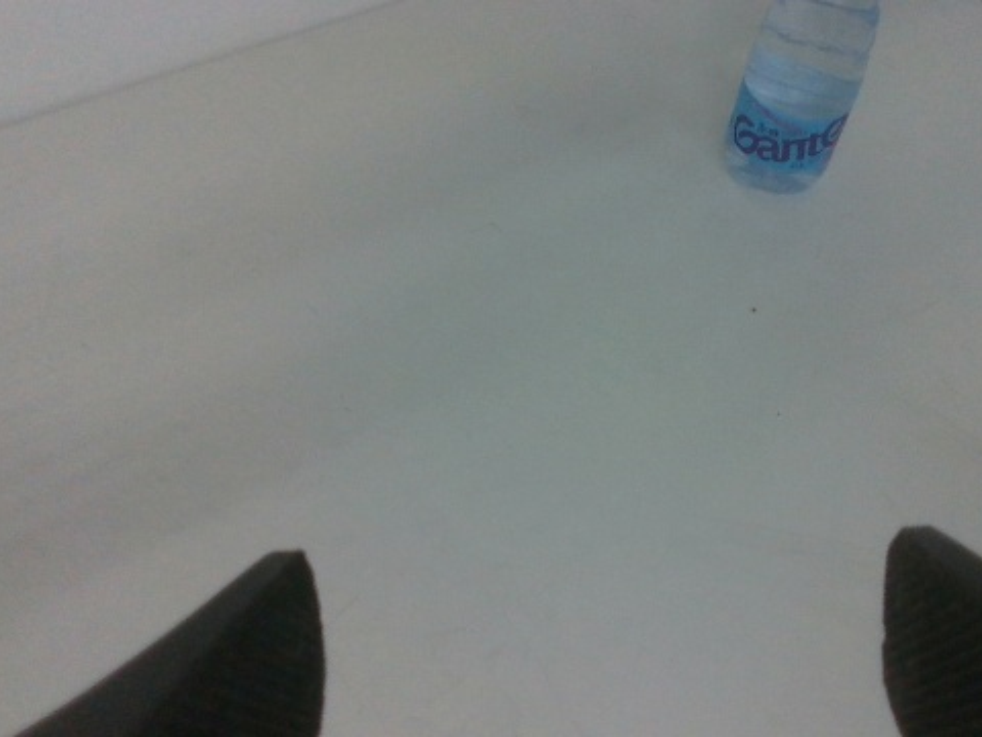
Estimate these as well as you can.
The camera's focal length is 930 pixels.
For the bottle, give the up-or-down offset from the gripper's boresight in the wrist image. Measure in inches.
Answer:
Up by 1.3 inches.
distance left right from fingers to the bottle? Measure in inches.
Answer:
Right by 4.4 inches.
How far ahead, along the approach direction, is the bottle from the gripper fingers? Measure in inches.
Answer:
Roughly 16.3 inches.
